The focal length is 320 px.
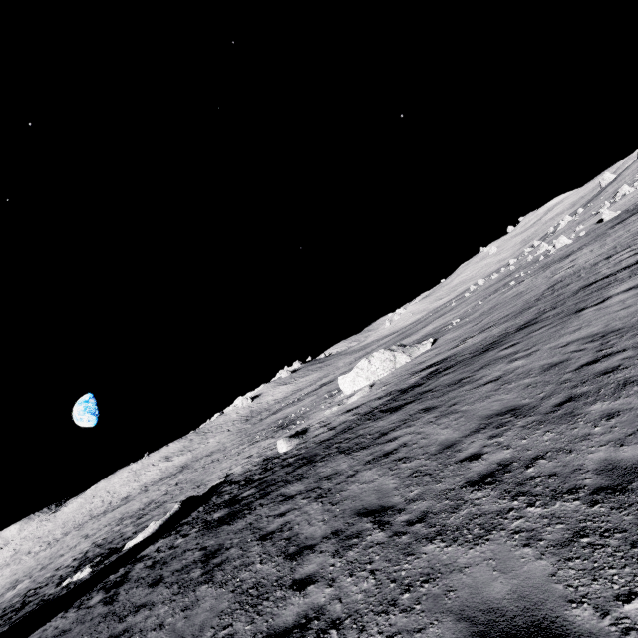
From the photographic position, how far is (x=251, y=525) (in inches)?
390

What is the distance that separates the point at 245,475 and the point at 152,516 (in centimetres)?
1236

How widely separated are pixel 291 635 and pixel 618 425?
19.4ft

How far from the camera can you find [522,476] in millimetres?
5273

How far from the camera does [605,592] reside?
2963mm

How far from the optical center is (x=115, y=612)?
8781 mm

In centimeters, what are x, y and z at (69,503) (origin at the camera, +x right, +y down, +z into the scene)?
(-5974, 4424, 7631)

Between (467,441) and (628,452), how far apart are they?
135 inches

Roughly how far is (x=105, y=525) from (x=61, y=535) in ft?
80.7

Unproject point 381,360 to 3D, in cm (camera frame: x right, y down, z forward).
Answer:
(553, 367, 2831)

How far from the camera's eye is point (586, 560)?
132 inches

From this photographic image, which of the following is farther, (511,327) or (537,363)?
(511,327)

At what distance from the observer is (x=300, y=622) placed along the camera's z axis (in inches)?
184

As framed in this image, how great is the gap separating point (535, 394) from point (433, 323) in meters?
44.5

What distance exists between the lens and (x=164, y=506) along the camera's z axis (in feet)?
89.6

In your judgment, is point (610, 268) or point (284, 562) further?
point (610, 268)

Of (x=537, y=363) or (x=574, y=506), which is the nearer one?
(x=574, y=506)

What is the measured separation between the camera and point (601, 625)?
2.74m

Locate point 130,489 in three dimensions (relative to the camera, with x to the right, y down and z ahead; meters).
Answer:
(-35.98, 32.56, 60.75)

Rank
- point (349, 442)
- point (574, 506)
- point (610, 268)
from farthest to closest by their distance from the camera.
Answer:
point (610, 268), point (349, 442), point (574, 506)

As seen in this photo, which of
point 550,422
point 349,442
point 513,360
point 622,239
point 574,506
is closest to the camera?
point 574,506

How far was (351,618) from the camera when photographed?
4.25 meters

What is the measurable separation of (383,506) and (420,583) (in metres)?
2.57
